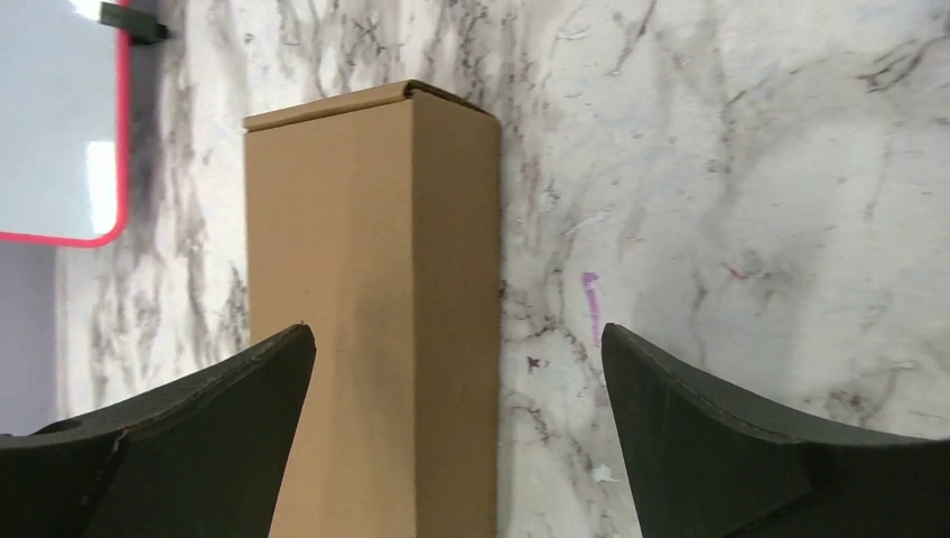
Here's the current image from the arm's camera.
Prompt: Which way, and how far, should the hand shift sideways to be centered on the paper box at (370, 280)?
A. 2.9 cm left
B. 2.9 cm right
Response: A

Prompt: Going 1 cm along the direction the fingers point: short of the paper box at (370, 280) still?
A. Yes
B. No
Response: A

